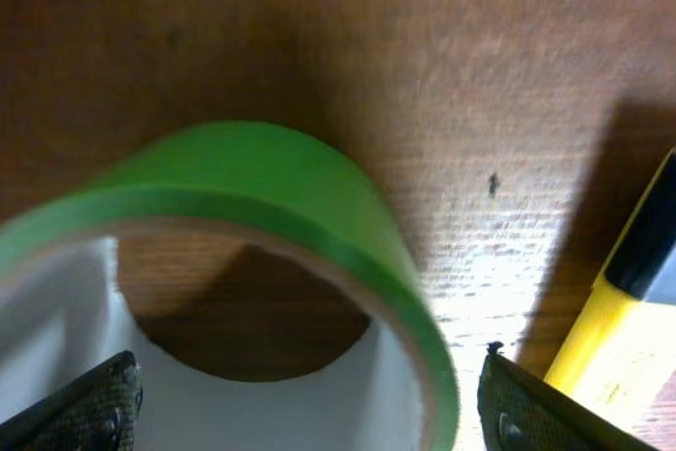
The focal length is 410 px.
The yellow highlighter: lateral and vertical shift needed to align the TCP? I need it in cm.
8.1 centimetres right; 1.1 centimetres up
